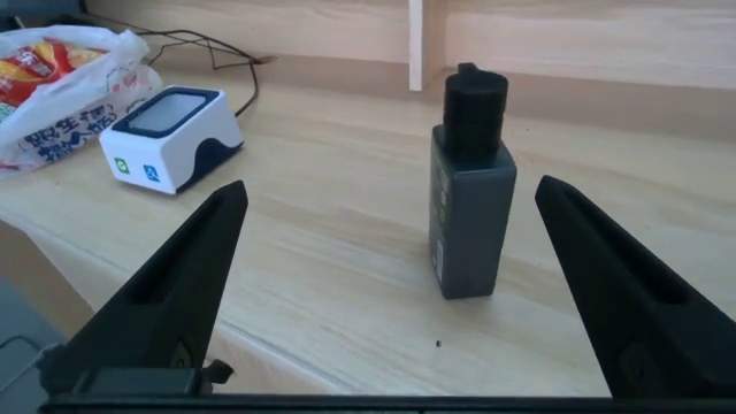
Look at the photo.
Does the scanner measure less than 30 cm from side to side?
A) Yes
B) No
A)
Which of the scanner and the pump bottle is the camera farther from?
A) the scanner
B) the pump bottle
A)
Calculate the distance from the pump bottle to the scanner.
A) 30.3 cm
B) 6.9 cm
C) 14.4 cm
A)
